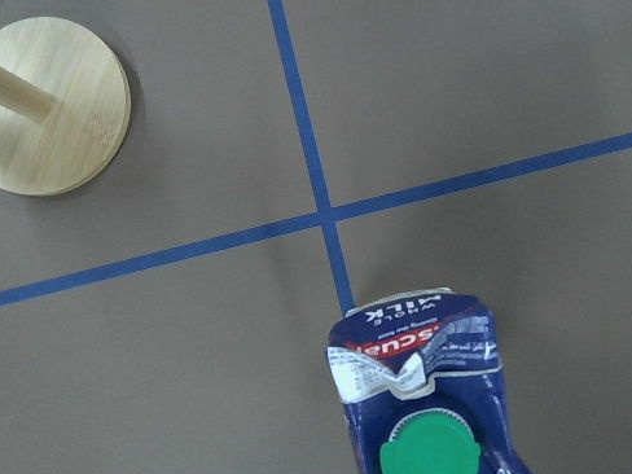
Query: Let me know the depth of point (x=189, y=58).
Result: Point (x=189, y=58) lies at roughly 439 mm from the camera.
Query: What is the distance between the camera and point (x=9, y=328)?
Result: The range from the camera to point (x=9, y=328) is 442 mm.
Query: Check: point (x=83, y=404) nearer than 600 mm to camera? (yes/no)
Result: Yes
